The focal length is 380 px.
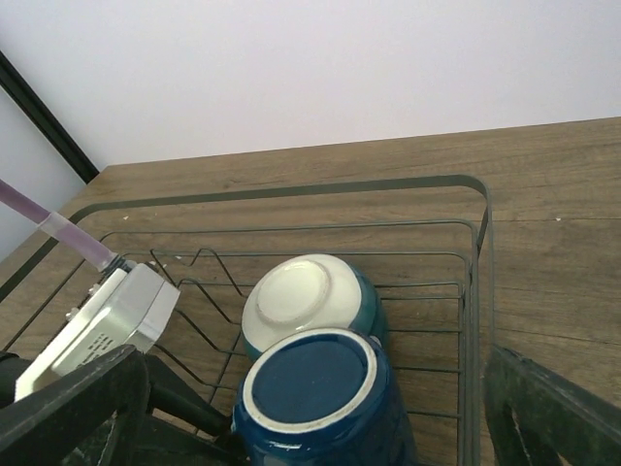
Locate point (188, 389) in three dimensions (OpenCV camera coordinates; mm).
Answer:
(-65, 85, 203)

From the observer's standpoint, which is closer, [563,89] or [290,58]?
[563,89]

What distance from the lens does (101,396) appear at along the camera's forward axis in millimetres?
76

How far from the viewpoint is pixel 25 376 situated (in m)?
0.151

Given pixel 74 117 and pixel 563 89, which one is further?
pixel 74 117

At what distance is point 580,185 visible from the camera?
365 mm

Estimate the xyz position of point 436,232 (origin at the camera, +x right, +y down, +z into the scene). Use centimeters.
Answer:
(12.8, 0.0, 38.1)

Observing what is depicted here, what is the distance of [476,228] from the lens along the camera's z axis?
1.164ft

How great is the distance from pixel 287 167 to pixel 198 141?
20.4 centimetres

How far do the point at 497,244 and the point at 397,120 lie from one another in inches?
9.46

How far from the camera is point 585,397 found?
6.6 cm

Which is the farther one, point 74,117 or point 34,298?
point 74,117

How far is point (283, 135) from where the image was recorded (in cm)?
59.7

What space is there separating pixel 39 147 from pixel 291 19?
596 millimetres

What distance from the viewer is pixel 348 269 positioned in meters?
0.275

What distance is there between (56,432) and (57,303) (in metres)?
0.523

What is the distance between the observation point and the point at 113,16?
541 millimetres

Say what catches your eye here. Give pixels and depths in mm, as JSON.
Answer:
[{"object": "mug", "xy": [310, 398], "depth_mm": 173}]
